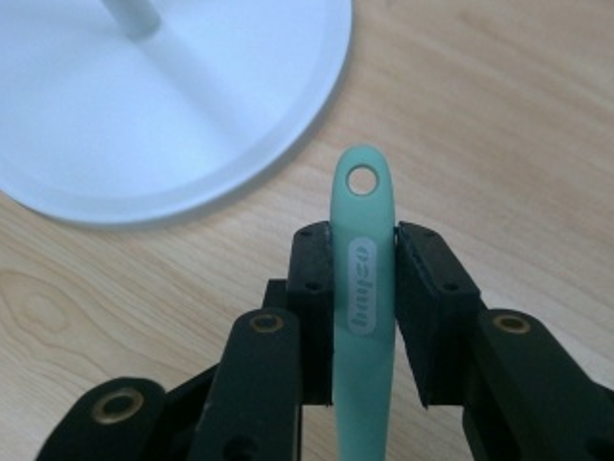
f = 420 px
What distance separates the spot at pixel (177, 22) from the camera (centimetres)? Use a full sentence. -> Along the camera's viewing axis, the spot at pixel (177, 22) is 21.1 centimetres out.
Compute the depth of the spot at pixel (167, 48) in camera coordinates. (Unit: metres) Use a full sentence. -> Along the camera's viewing axis, the spot at pixel (167, 48) is 0.207 metres out.
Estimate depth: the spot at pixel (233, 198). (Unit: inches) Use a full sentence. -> Looking through the camera, the spot at pixel (233, 198) is about 7.4 inches away.
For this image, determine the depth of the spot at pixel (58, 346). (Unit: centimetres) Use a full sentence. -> Seen from the camera, the spot at pixel (58, 346) lies at a depth of 18.5 centimetres.
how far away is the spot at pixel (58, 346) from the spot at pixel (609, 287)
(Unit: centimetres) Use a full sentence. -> The Euclidean distance from the spot at pixel (609, 287) to the spot at pixel (58, 346) measures 23.1 centimetres.
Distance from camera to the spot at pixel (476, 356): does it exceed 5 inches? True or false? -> False.
